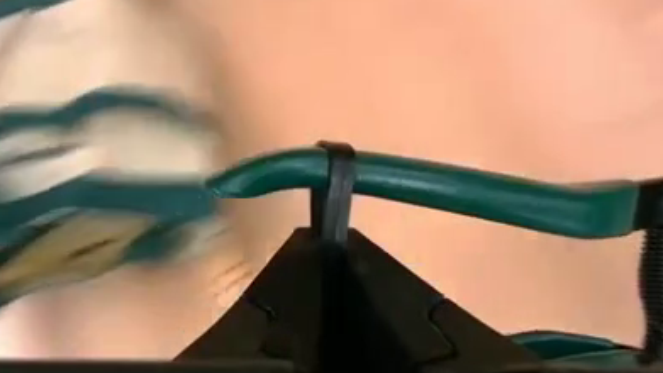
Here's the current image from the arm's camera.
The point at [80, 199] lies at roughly 23.5 centimeters from the camera.
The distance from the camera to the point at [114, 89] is 24.4 centimeters.
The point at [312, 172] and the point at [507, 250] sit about 17.4 centimeters from each other.
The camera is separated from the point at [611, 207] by 11.4 centimeters.
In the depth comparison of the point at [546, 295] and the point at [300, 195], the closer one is the point at [546, 295].
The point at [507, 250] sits 25.4 centimeters from the camera.
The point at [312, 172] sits 10.3 centimeters from the camera.
